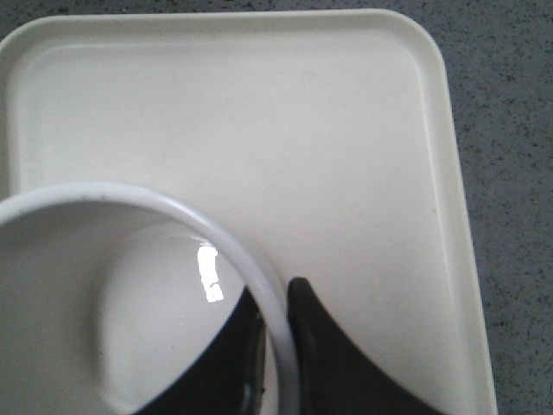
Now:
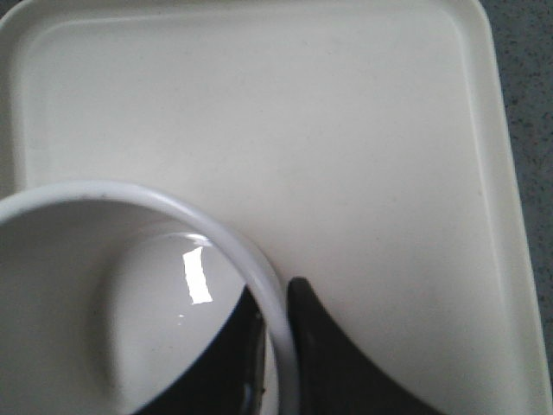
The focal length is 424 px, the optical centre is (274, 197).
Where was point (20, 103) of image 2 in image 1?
[16, 119]
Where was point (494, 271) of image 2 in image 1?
[446, 280]
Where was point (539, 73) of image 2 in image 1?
[488, 105]
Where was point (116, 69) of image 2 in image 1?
[108, 91]
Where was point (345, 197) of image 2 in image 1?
[316, 212]
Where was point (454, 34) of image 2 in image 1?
[414, 69]
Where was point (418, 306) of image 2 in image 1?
[380, 311]
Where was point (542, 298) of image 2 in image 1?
[488, 304]
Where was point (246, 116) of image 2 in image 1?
[228, 136]
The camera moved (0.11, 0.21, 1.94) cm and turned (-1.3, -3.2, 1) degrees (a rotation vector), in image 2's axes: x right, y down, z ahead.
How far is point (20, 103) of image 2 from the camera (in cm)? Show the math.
In image 1: (16, 119)
Lens distortion: small
Corrected for the turn = (16, 119) rotated by (1.3, 3.2, -1) degrees = (45, 116)
Parallax in x = 45 − 20 = 25 px
Pixels from centre = 45 − 274 = -229 px
Depth = (focal length × move right − pixels from centre × move ahead) / parallax = (424 × 0.11 − (-229) × 1.94) / 25 = (46.64 − (-444.26)) / 25 = 490.9 / 25 = 19.6 cm
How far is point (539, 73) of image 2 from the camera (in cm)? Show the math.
In image 1: (488, 105)
Lens distortion: small
Corrected for the turn = (488, 105) rotated by (1.3, 3.2, -1) degrees = (518, 88)
Parallax in x = 518 − 539 = -21 px
Pixels from centre = 518 − 274 = 244 px
Depth = (focal length × move right − pixels from centre × move ahead) / parallax = (424 × 0.11 − 244 × 1.94) / (-21) = (46.64 − 473.36) / (-21) = -426.72 / (-21) = 20.3 cm
